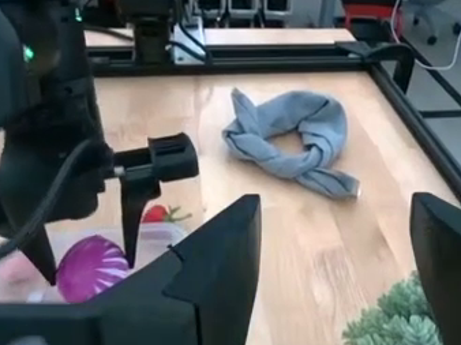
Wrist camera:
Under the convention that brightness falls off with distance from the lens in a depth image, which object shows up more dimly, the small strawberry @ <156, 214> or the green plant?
the small strawberry
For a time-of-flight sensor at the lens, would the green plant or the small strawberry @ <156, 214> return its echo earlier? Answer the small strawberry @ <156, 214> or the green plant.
the green plant
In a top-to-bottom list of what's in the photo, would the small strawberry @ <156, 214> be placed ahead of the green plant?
yes
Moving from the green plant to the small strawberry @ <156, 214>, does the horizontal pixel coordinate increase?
no
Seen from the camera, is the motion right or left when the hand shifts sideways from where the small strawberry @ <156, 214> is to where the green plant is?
right
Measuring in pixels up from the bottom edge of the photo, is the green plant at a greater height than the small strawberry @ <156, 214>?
no
